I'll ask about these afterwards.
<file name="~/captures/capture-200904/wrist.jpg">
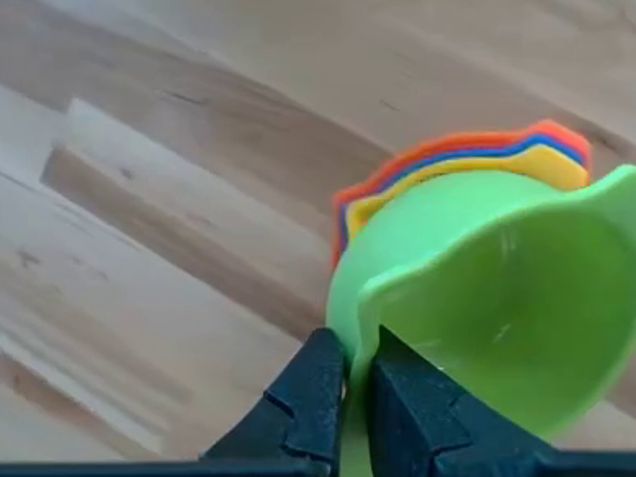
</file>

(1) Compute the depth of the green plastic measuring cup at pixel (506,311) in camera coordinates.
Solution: Roughly 0.133 metres.
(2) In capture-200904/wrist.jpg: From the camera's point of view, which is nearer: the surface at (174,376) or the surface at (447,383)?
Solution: The surface at (447,383).
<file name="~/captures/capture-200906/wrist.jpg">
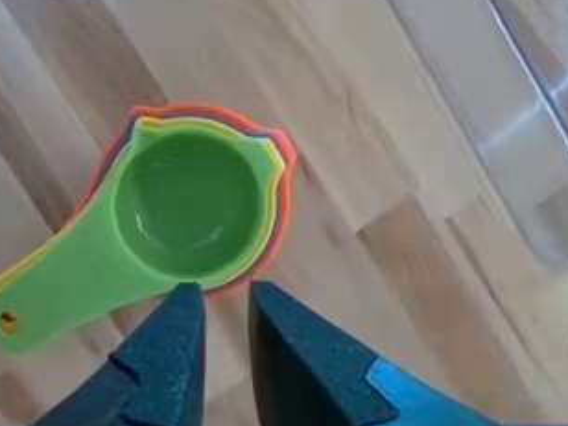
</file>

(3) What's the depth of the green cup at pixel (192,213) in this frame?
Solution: Roughly 0.265 metres.
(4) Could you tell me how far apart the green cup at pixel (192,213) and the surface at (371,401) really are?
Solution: Roughly 0.206 metres.
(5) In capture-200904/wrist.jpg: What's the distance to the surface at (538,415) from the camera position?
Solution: Roughly 0.128 metres.
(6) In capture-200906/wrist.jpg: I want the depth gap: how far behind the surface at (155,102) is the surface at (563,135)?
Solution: Roughly 0.053 metres.
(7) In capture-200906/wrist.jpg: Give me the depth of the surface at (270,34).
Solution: Roughly 0.319 metres.
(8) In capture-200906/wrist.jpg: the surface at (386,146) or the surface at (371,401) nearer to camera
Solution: The surface at (371,401).
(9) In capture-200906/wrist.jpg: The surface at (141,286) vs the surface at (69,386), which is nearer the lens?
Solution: The surface at (141,286).
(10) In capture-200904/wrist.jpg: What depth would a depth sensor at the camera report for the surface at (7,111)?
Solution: Roughly 0.248 metres.
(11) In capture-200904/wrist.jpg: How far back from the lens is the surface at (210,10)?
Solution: Roughly 0.225 metres.
